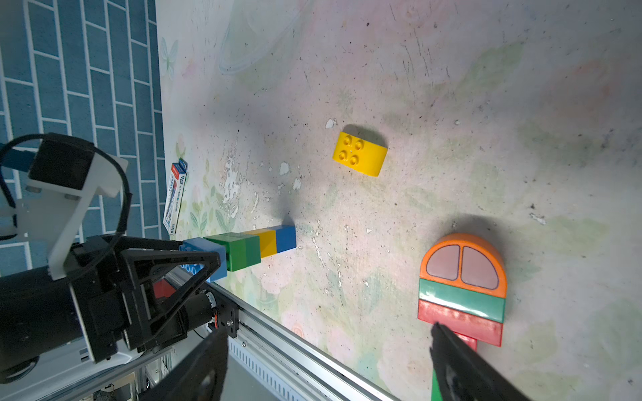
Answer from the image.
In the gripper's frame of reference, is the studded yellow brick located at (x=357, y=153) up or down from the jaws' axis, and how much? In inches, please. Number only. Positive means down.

-1.0

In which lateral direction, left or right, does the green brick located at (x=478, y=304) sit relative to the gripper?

right

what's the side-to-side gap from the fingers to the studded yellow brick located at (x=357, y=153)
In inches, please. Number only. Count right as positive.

+1.4

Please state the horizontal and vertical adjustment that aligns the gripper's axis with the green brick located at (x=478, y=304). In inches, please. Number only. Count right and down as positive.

+4.8, +2.2

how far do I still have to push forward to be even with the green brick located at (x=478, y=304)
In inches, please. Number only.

2.6

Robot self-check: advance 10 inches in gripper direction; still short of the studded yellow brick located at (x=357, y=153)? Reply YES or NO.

NO

